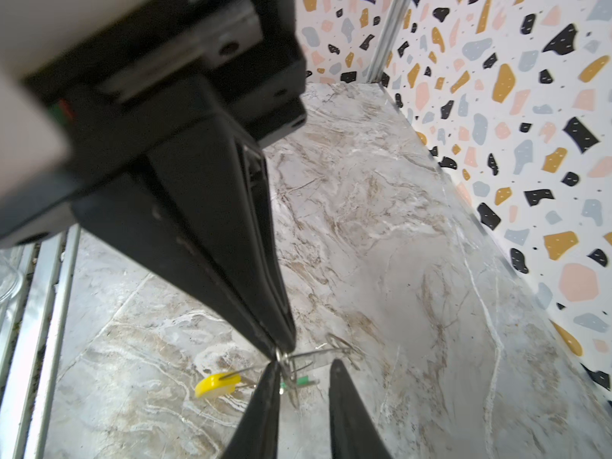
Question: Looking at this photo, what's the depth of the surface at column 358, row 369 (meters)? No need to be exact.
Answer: The camera is 0.35m from the surface at column 358, row 369.

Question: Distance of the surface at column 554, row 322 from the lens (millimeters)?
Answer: The surface at column 554, row 322 sits about 470mm away.

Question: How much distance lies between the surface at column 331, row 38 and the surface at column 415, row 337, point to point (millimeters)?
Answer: 735mm or so.

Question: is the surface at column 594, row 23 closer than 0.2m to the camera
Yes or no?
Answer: no

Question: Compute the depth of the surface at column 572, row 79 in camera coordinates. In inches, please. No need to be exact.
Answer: That's 16in.

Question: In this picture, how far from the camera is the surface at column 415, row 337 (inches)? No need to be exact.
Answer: Looks like 15in.

